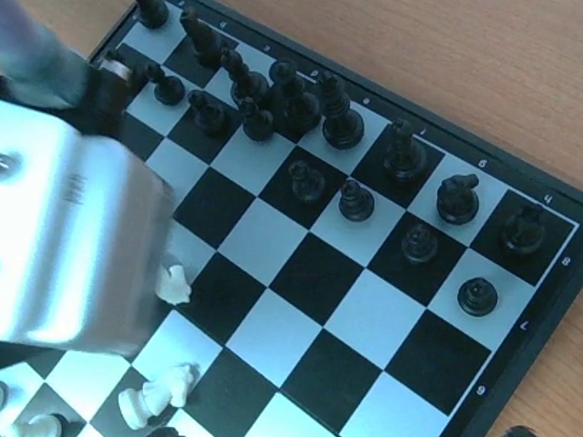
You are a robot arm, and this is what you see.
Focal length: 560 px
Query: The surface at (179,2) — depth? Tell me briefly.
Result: Somewhere near 32.5 centimeters.
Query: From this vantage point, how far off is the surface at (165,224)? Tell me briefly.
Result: Looks like 12.6 centimeters.
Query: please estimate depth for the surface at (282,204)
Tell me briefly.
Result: 26.3 centimeters.
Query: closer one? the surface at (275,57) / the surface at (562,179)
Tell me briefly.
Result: The surface at (562,179), it seems.
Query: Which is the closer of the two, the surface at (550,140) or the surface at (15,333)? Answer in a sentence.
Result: I'd say the surface at (15,333).
